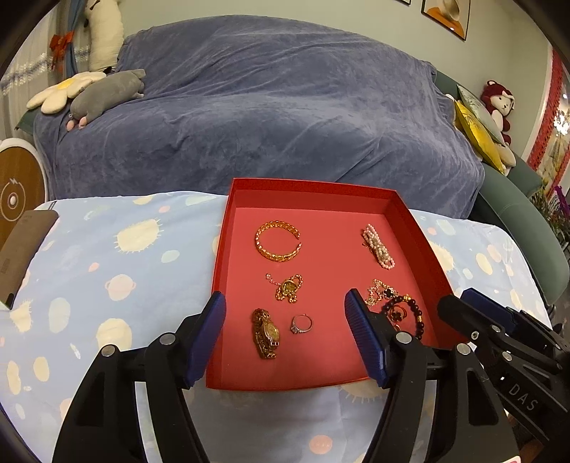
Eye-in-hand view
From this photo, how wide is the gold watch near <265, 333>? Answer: About 23 millimeters across.
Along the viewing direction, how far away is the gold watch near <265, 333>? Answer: Around 178 millimeters.
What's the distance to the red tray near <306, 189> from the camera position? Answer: Somewhere near 295 millimeters.
